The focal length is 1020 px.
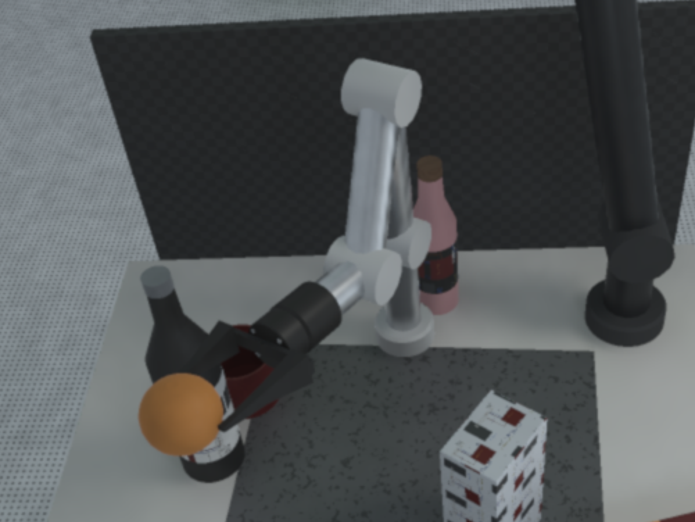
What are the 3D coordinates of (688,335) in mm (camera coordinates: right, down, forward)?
(435, 94, 1281)

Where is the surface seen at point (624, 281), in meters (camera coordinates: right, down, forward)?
(0.332, 0.024, 1.205)

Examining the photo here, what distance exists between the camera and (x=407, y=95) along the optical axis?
1047 millimetres

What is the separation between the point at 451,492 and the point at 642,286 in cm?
39.7

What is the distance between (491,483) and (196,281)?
639mm

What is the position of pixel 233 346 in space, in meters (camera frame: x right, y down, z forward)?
(-0.112, 0.084, 1.004)

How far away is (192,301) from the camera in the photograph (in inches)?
55.76

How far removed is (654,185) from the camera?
1143 millimetres

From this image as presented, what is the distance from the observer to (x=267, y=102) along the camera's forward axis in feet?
4.77

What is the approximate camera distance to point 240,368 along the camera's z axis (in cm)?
131.0

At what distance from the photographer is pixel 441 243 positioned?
126.5 centimetres

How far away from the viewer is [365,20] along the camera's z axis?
1.36 m

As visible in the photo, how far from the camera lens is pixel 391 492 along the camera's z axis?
1.15 m

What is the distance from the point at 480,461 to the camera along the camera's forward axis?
954 millimetres

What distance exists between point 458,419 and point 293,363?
0.35m

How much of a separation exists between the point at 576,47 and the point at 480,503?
671 millimetres
